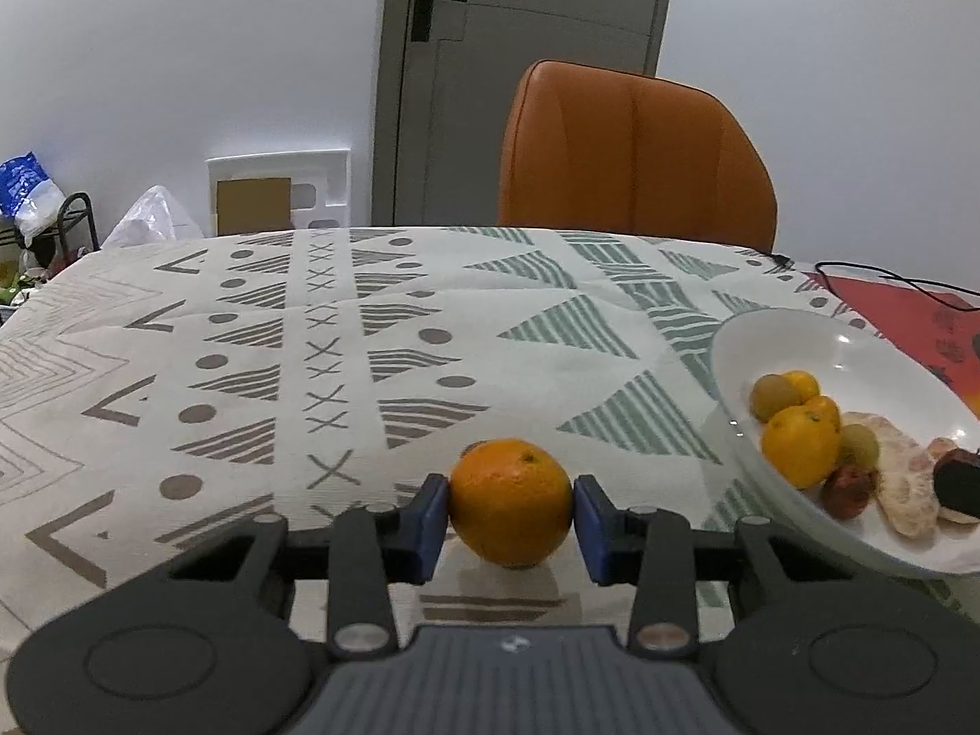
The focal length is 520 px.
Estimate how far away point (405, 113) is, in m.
1.403
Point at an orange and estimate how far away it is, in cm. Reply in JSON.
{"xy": [509, 491], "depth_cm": 13.7}
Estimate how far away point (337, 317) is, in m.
0.287
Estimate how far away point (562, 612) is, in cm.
16.1
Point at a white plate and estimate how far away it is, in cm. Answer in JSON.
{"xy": [862, 372], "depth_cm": 28.0}
